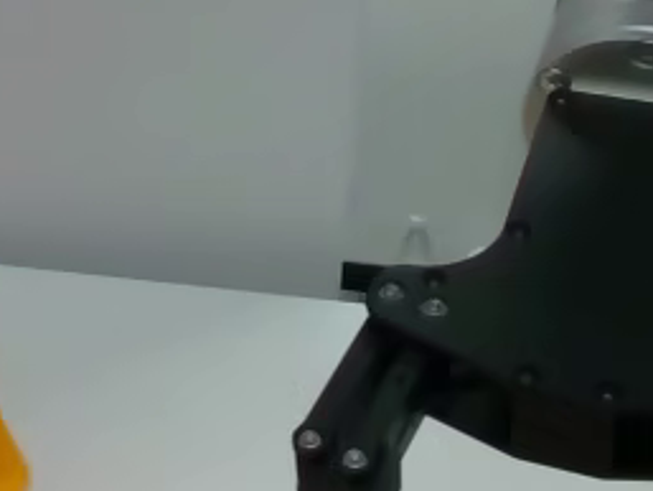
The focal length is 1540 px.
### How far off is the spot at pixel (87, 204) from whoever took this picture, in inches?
About 33.3 in from the camera.

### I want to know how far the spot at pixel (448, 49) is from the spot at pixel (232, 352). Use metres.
I get 2.088 m.

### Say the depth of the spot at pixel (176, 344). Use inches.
It's 28.8 in away.

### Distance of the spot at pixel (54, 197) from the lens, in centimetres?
84.3 cm, roughly.

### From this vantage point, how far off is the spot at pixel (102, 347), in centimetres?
Looks like 72.1 cm.

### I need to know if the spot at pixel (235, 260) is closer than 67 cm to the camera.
no

